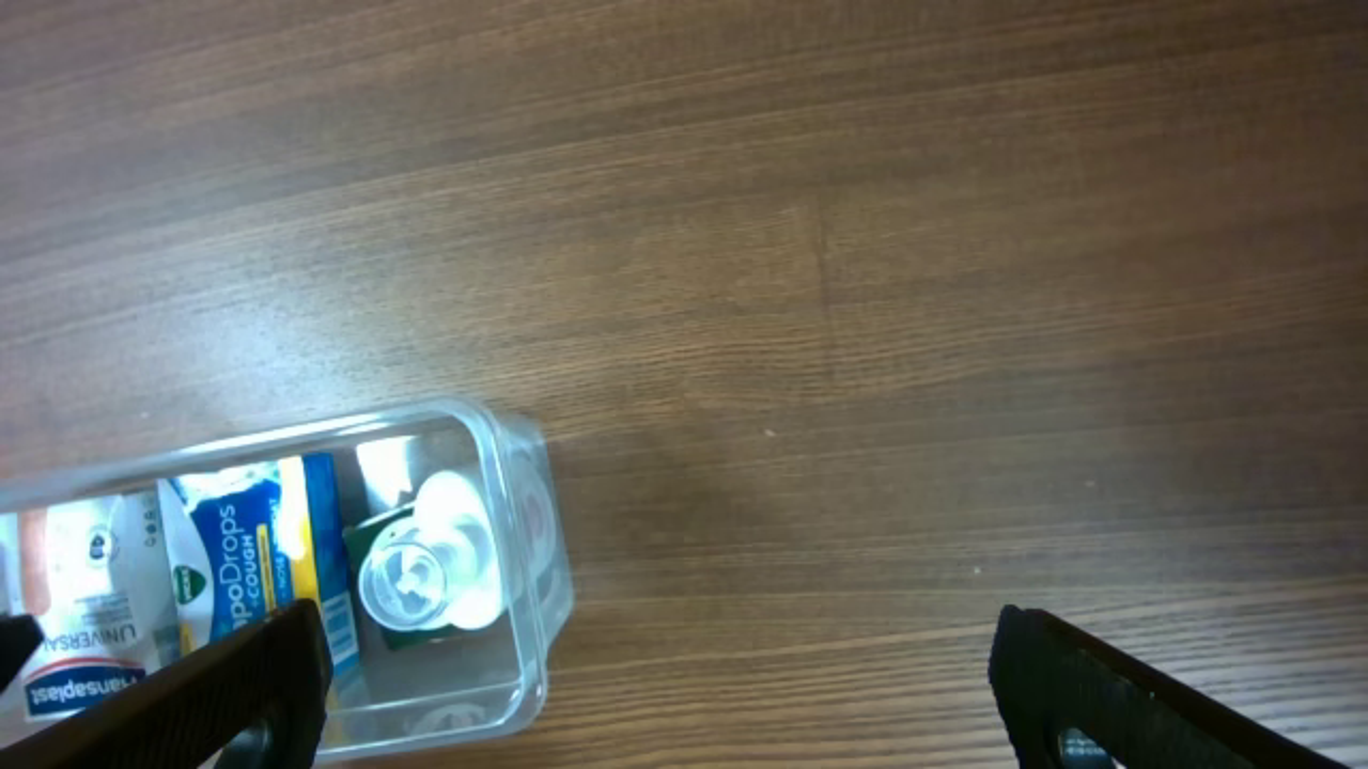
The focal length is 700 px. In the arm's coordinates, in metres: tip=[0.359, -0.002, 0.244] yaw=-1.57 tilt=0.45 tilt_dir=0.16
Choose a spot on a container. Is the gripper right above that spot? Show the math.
Container: pixel (420, 441)
Spot straight below the gripper: (719, 461)
Gap right in the picture ≈ -0.159 m
Gap up in the picture ≈ 0.008 m
Picture right, in the arm's axes = (cos(yaw), sin(yaw)) = (cos(-1.57), sin(-1.57)) = (0.001, -1.000)
Picture up, in the arm's axes = (-sin(yaw), cos(yaw)) = (1.000, 0.001)
Move = gap right * picture right + gap up * picture up = -0.159 * (0.001, -1.000) + 0.008 * (1.000, 0.001) = (0.008, 0.159) m
New position = tip + move = (0.359, -0.002) + (0.008, 0.159) = (0.367, 0.157) m
Distance to move = sqrt(0.008^2 + 0.159^2) = 0.159 m
Lined up (within 0.02 m)? 0.159 >= 0.02, so no
